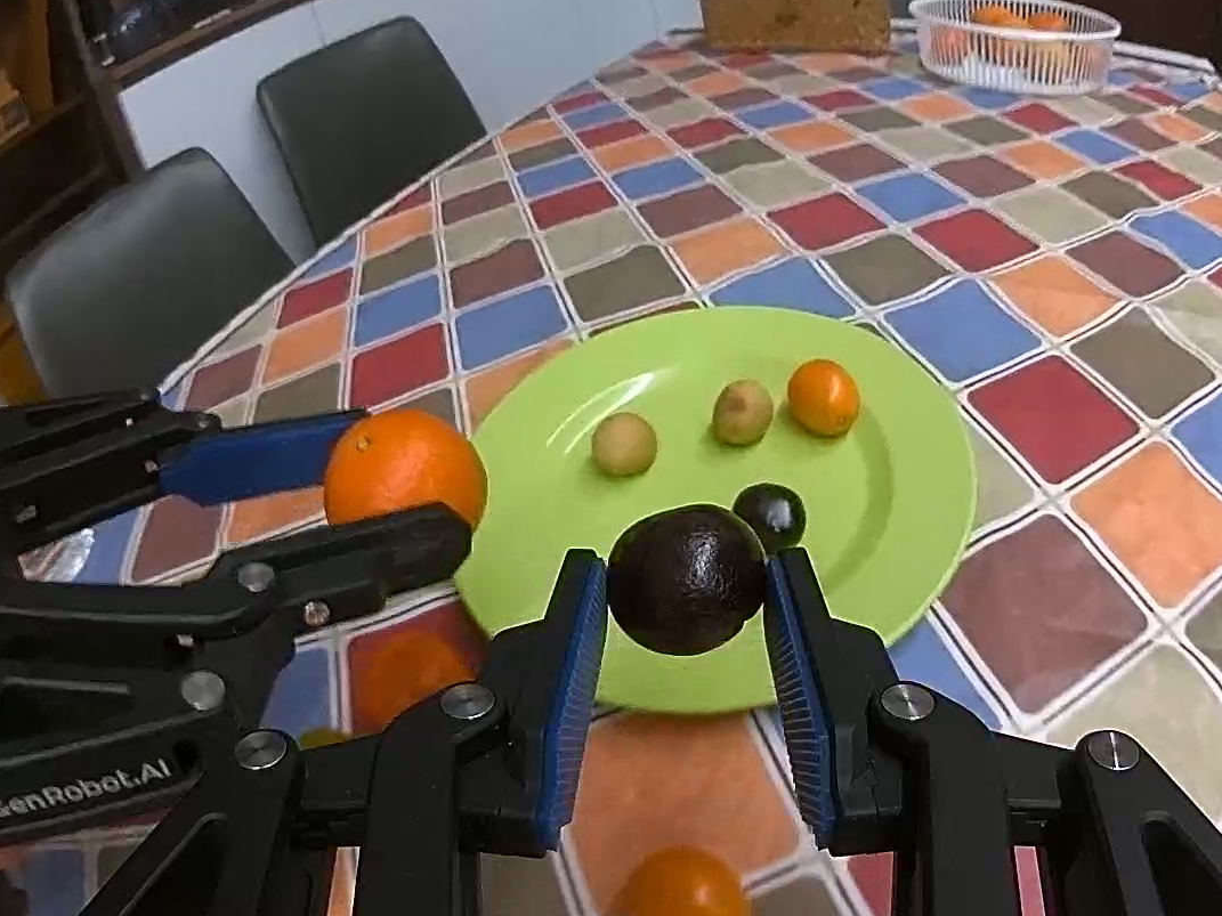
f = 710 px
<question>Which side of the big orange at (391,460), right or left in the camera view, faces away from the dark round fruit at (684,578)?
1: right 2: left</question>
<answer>2</answer>
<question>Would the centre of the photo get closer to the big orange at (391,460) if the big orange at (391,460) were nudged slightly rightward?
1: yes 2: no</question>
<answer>1</answer>
